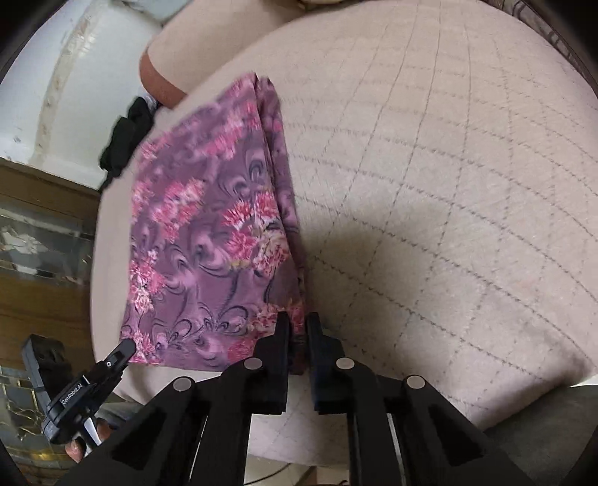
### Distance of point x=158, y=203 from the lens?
Roughly 0.199 m from the viewpoint.

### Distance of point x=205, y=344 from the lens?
Roughly 0.153 m from the viewpoint.

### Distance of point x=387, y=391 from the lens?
Roughly 0.066 m from the viewpoint.

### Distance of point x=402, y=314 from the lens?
Roughly 0.114 m from the viewpoint.

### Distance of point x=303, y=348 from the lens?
Roughly 0.118 m from the viewpoint.

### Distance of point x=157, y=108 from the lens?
Roughly 0.511 m from the viewpoint.

